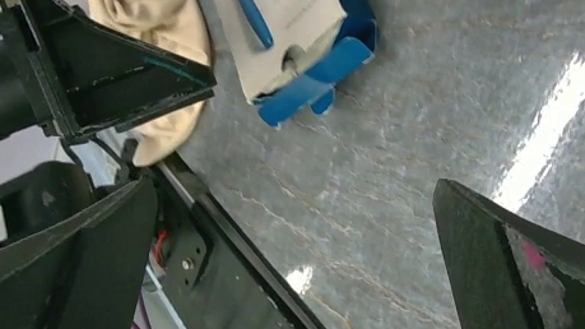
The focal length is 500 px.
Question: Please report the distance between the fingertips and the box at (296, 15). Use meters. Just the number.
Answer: 0.222

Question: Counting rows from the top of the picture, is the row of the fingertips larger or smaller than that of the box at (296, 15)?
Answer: larger

